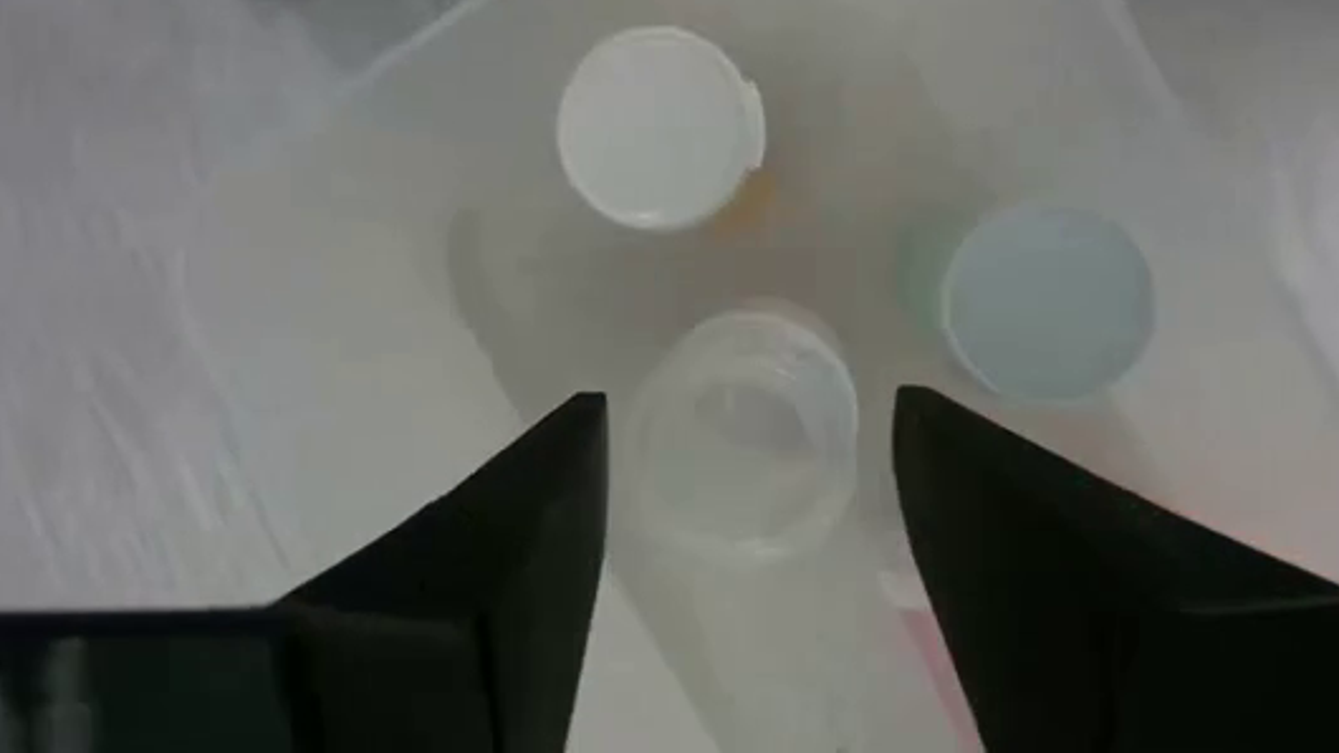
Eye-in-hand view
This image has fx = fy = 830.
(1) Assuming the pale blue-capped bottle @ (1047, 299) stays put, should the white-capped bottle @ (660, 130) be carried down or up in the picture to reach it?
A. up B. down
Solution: B.
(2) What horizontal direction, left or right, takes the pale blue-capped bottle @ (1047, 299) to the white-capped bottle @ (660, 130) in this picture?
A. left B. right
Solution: A.
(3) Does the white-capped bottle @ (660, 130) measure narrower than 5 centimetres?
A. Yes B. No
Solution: A.
